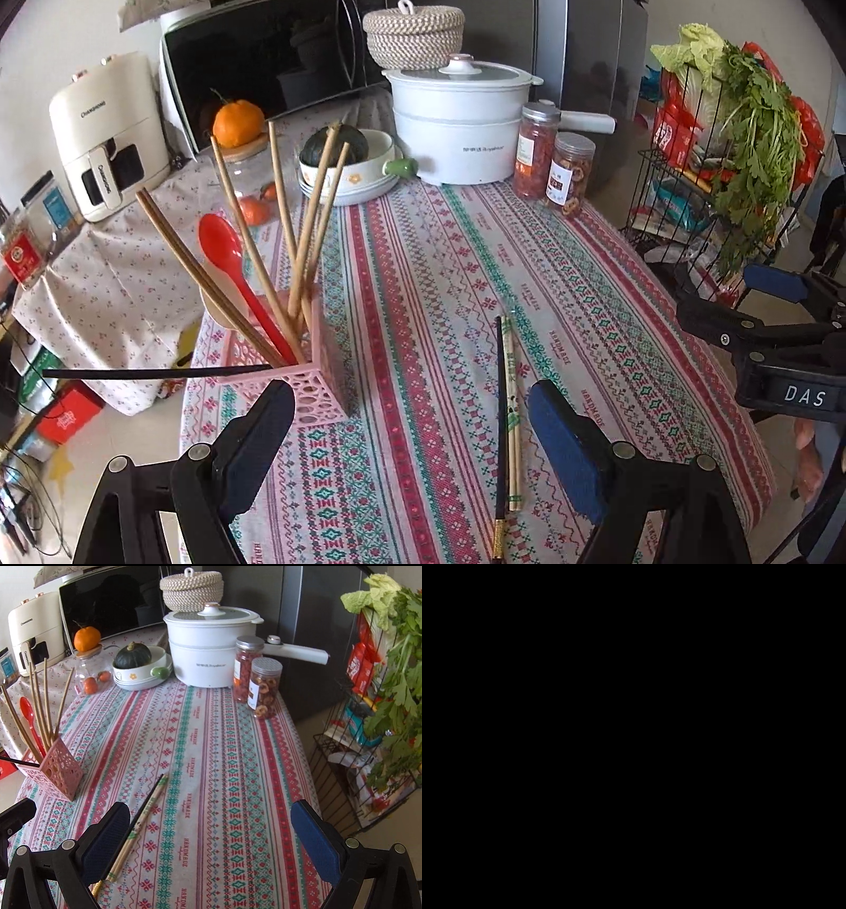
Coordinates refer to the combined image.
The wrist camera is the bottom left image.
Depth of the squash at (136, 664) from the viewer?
roughly 448 mm
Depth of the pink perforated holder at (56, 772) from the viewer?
roughly 239 mm
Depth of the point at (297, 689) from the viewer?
roughly 690 mm
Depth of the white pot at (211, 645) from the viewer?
roughly 384 mm
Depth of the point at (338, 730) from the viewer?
roughly 433 mm
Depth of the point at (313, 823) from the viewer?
roughly 82 mm
